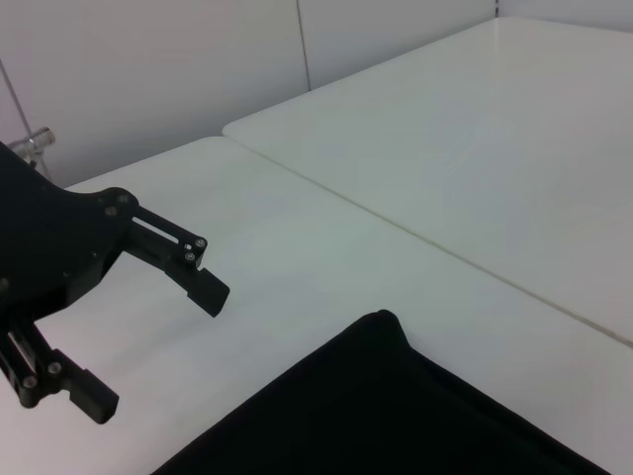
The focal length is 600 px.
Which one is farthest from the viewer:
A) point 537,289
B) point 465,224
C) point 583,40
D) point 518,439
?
point 583,40

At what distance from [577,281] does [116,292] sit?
0.376 m

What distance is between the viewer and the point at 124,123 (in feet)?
2.570

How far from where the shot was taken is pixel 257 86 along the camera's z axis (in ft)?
2.844

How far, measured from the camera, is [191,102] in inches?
32.33

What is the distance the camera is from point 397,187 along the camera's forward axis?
613 millimetres

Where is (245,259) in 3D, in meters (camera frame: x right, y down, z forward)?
(-0.069, 0.019, 0.537)

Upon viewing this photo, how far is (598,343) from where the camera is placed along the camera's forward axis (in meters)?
0.398

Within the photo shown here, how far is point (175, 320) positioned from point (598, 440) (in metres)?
0.309

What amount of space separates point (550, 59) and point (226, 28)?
45.9 centimetres

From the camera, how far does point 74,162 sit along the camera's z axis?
2.523 ft

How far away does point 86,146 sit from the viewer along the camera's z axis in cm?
76.9

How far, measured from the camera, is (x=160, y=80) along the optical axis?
787mm

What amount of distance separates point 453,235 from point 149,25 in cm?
47.6

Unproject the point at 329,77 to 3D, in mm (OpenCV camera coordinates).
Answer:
(11, -249, 927)

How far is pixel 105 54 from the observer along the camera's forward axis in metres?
0.736

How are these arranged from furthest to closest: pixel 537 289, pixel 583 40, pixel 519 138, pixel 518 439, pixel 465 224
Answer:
pixel 583 40, pixel 519 138, pixel 465 224, pixel 537 289, pixel 518 439

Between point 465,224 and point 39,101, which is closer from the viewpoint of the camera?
point 465,224

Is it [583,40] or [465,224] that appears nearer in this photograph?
[465,224]

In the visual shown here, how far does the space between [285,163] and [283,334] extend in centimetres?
29.3

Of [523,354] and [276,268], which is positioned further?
[276,268]

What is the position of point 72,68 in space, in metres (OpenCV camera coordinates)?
(-0.298, -0.203, 0.722)

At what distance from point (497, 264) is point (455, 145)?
229mm
